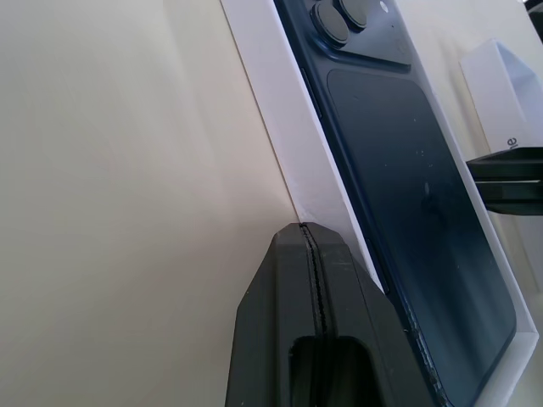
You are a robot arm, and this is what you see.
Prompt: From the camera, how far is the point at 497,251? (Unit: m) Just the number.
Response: 0.143

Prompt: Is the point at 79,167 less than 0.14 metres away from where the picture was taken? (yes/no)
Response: Yes

